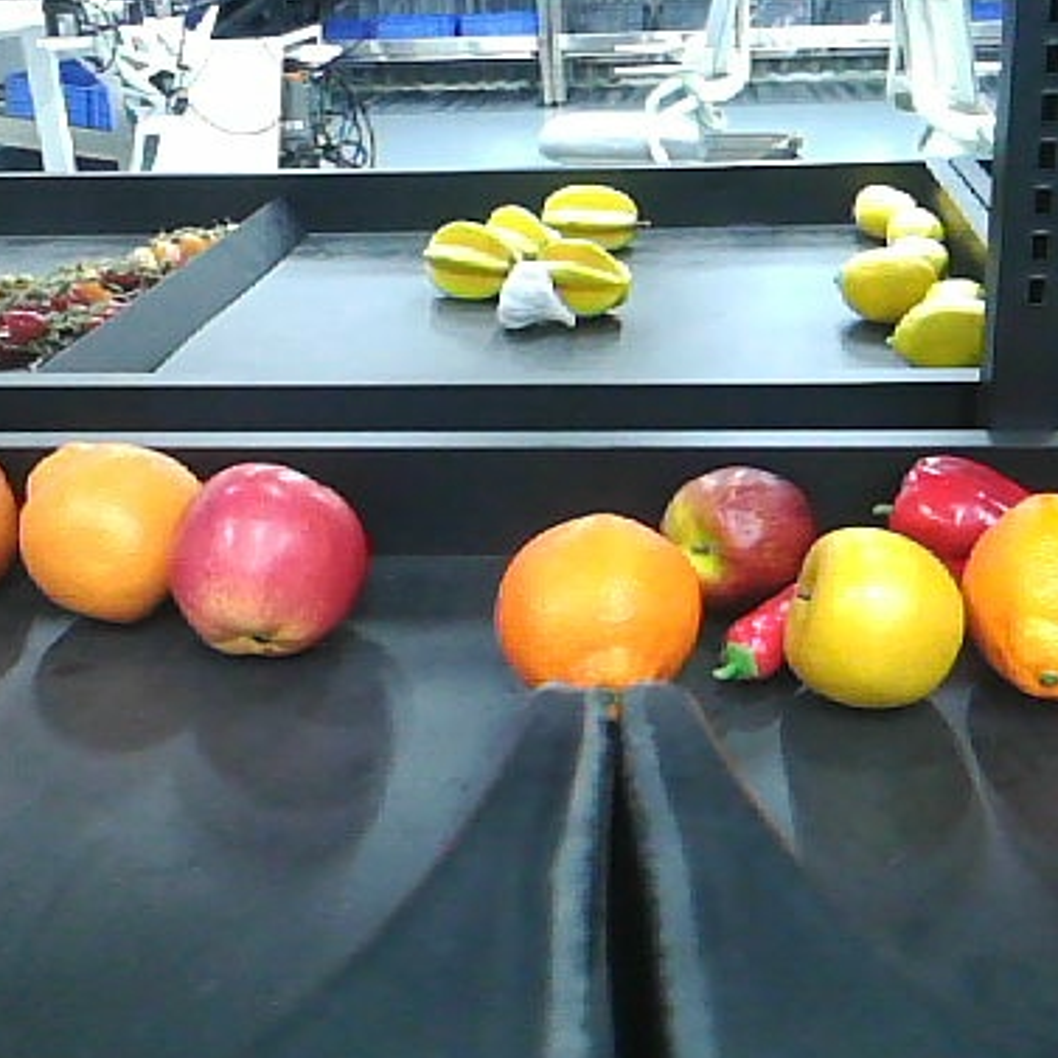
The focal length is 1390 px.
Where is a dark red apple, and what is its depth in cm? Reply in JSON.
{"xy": [268, 554], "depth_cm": 66.3}
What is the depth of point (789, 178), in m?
1.487
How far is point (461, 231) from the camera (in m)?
1.307
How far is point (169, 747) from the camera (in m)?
0.629
